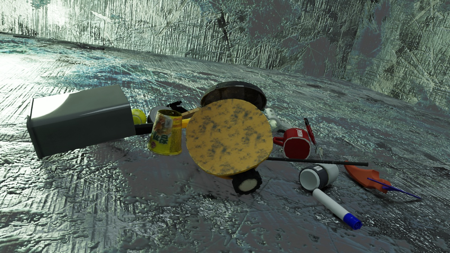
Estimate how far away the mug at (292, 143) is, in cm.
102.9
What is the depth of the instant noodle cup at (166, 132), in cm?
88.7
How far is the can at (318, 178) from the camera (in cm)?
85.1
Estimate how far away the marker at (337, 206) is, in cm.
74.0
